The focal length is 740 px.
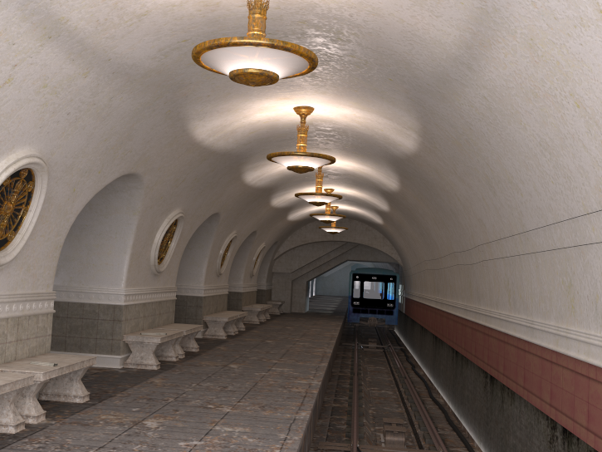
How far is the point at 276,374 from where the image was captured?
1169cm

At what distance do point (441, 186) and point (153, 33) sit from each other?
6145 millimetres

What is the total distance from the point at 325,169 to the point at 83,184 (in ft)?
28.3

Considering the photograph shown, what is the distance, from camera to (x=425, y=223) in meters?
16.2

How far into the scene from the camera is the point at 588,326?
251 inches

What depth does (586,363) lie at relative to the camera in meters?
6.41

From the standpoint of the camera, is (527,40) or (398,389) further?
(398,389)

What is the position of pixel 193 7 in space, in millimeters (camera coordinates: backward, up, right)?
(-6539, 1953, -957)

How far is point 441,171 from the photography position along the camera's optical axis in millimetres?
10842

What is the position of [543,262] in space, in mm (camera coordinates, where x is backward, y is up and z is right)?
(-7697, -381, 2499)

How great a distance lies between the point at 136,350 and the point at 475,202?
18.4 ft

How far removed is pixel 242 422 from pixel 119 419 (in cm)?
128

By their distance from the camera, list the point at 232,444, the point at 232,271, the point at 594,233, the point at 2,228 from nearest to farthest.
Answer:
the point at 594,233
the point at 232,444
the point at 2,228
the point at 232,271

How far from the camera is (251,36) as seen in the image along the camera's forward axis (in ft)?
19.0

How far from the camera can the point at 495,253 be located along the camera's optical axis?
399 inches

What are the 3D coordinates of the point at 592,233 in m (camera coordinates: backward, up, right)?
(-5.96, -0.06, 2.32)

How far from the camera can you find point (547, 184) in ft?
22.0

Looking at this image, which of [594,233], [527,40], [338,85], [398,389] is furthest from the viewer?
[398,389]

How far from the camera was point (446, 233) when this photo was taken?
14.1 meters

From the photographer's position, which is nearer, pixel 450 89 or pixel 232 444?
pixel 232 444

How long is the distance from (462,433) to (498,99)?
8.18 meters

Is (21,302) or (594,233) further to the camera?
(21,302)

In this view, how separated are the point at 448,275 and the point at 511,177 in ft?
26.7
